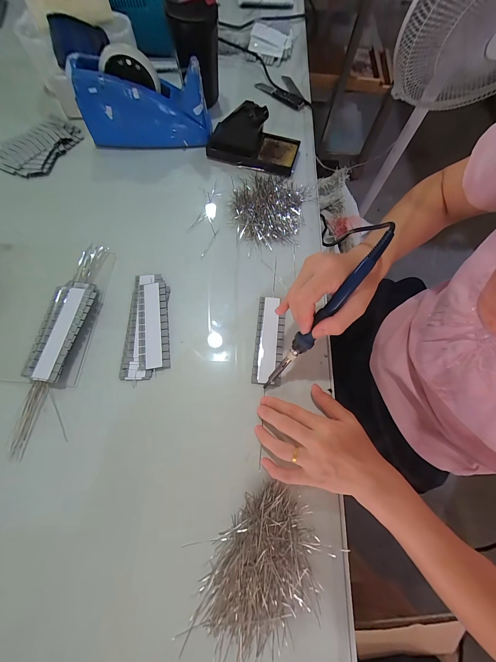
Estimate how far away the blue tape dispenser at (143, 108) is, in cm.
44.3
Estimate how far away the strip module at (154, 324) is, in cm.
36.4
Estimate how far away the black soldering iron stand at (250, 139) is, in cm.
45.2
